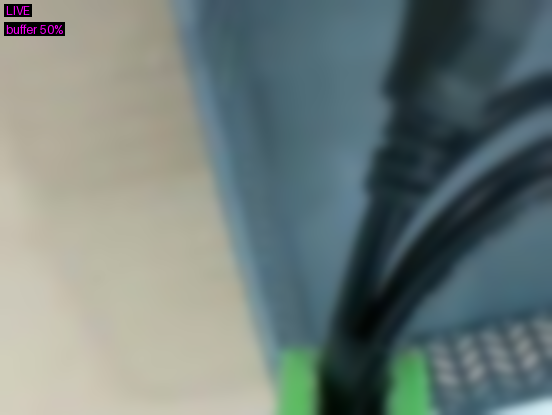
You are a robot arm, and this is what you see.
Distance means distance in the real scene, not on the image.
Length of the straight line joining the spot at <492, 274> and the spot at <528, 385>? approx. 7.0 cm
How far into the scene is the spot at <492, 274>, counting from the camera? approx. 41.9 cm
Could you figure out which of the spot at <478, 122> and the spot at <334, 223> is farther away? the spot at <334, 223>
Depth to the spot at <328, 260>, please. approx. 40.5 cm
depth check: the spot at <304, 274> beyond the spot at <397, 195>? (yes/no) yes
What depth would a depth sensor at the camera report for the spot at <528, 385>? approx. 39.1 cm
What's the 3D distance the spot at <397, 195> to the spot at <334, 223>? approx. 27.5 cm
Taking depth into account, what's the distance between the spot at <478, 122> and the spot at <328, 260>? approx. 29.6 cm
